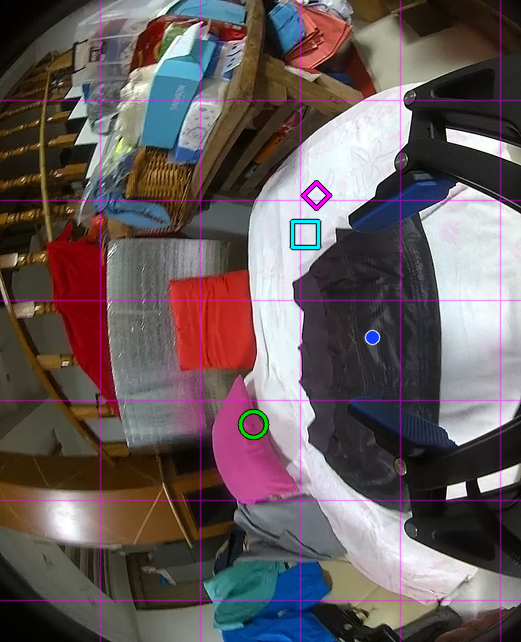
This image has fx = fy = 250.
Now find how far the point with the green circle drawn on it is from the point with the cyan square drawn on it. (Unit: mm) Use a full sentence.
The estimated distance from the point with the green circle drawn on it to the point with the cyan square drawn on it is 559 mm.

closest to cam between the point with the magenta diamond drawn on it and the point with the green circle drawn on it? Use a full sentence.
From the camera's viewpoint, the closer of the point with the magenta diamond drawn on it and the point with the green circle drawn on it is the point with the magenta diamond drawn on it.

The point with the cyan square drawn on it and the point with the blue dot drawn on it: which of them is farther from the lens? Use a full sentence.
In terms of distance to the camera, between the point with the cyan square drawn on it and the point with the blue dot drawn on it the larger belongs to the point with the cyan square drawn on it.

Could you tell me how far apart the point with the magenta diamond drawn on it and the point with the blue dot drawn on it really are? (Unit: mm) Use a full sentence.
The 3D distance between the point with the magenta diamond drawn on it and the point with the blue dot drawn on it comes to 380 mm.

